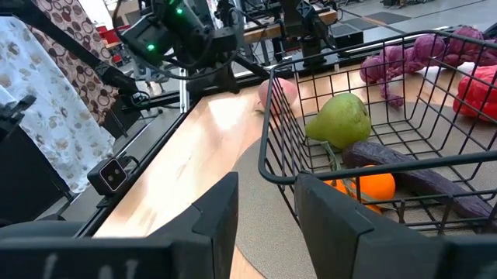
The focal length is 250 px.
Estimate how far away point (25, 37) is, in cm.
198.2
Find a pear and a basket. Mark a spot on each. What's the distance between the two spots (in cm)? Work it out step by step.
Pear: at (338, 126), depth: about 33.5 cm
Basket: at (425, 130), depth: about 35.4 cm
Offset in the image plane: about 13.3 cm
Depth offset = 35.4 - 33.5 = 1.9 cm
Straight-line distance = sqrt(offset in the image plane^2 + depth offset^2) = sqrt(13.3^2 + 1.9^2) = 13.4 cm
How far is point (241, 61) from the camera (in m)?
0.708
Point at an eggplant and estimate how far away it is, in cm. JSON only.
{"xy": [422, 181], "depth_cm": 23.7}
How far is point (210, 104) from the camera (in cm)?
71.0
